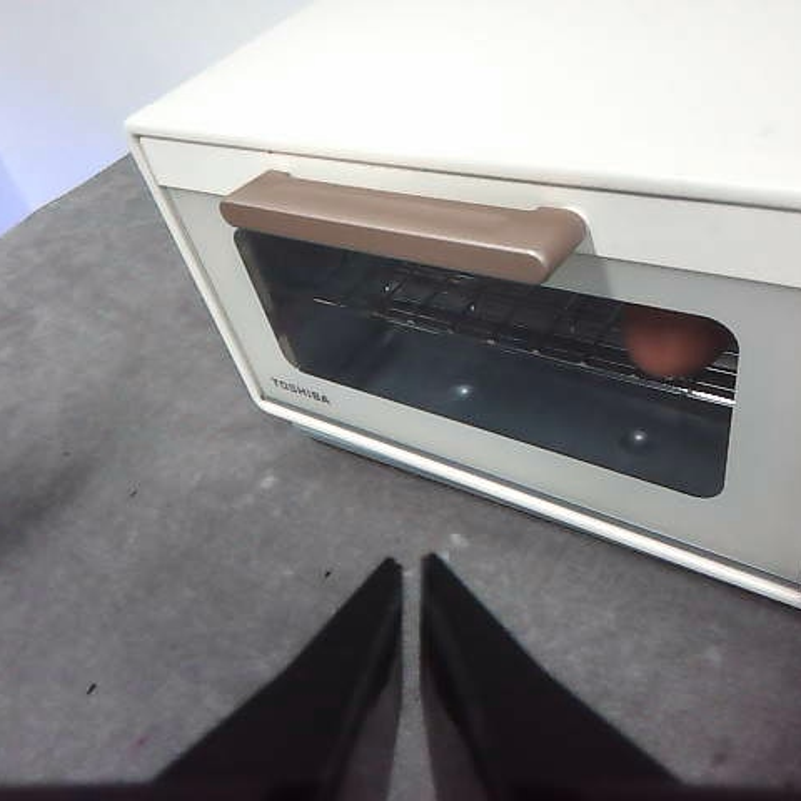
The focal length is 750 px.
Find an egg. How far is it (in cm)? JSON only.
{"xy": [670, 342], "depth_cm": 25.2}
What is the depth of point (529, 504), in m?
0.35
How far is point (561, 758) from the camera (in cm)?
6.9
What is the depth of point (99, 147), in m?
0.92
